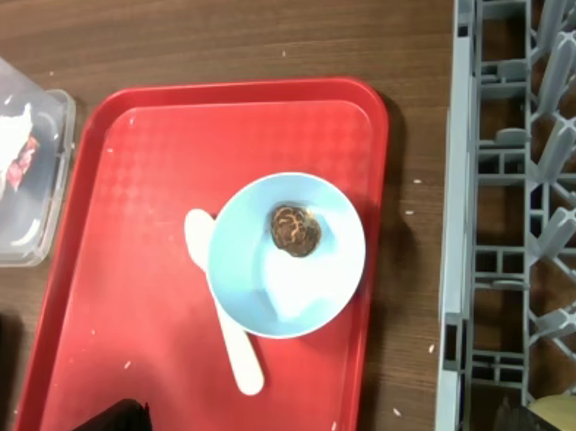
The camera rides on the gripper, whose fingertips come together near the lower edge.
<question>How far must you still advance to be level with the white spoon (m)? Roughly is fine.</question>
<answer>About 0.30 m.</answer>
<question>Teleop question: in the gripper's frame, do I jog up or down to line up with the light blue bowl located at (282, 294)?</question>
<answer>Move the gripper down.</answer>
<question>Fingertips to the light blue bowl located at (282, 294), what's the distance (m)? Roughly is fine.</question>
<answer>approx 0.28 m</answer>
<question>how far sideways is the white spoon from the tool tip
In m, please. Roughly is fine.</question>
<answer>Just about 0.10 m to the left.</answer>
